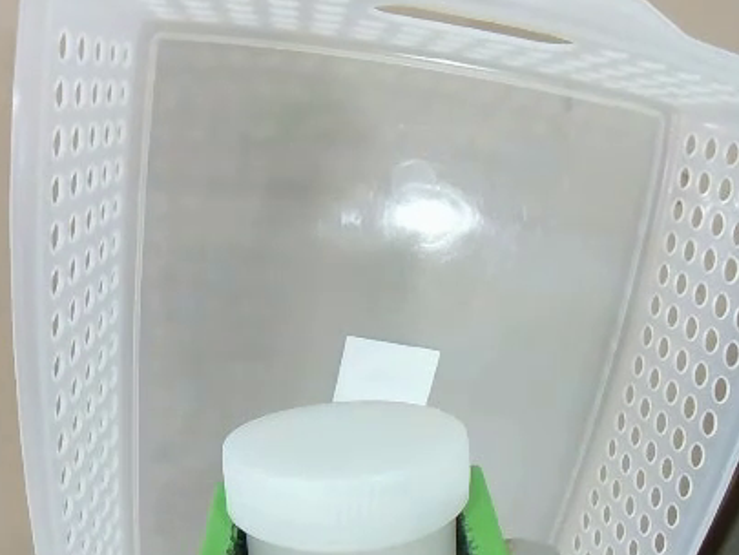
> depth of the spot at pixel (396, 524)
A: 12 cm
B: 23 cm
A
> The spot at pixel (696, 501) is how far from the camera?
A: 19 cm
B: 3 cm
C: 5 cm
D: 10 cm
A
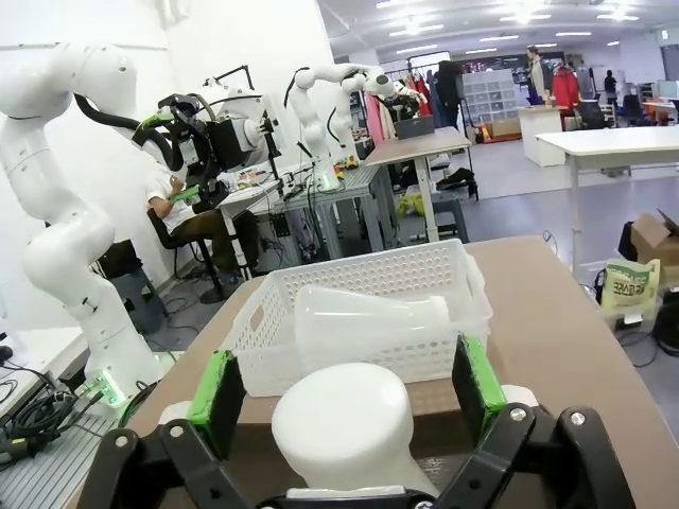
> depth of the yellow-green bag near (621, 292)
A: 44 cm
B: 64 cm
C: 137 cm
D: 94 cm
C
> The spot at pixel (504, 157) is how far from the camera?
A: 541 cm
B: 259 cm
A
